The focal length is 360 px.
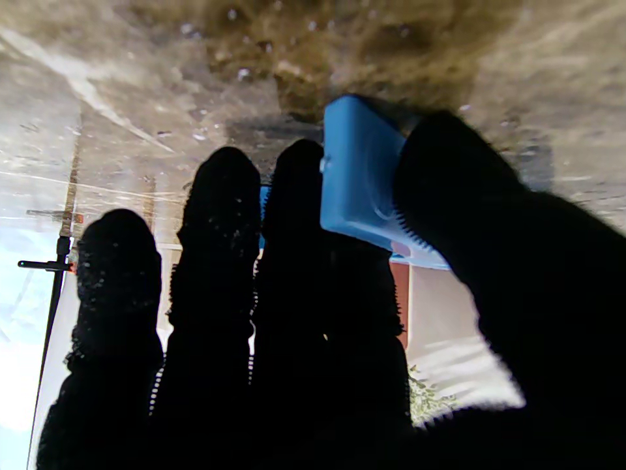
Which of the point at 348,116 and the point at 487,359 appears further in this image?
the point at 487,359

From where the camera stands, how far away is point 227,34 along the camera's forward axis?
6.0 cm

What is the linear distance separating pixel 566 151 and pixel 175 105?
0.10 metres

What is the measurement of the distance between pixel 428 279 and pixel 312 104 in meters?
0.49

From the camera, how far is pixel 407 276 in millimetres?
538

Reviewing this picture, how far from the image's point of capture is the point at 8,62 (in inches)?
2.76

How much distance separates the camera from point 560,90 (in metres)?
0.07

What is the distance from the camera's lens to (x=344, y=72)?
0.226 feet

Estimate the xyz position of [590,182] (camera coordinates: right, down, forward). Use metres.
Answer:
(0.090, -0.017, 0.123)

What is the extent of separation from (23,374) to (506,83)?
1925 millimetres

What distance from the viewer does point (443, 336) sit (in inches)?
20.37

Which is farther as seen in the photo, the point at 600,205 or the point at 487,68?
the point at 600,205

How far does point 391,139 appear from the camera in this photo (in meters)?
0.09

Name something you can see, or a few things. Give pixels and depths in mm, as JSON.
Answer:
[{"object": "marble table", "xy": [529, 53], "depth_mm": 61}, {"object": "blue funnel", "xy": [359, 176], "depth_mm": 79}]

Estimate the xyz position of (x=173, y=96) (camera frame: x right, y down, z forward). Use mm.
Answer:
(-33, -33, 81)

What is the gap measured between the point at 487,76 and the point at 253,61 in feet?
0.14

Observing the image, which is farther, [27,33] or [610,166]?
[610,166]

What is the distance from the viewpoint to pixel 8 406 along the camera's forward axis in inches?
54.35
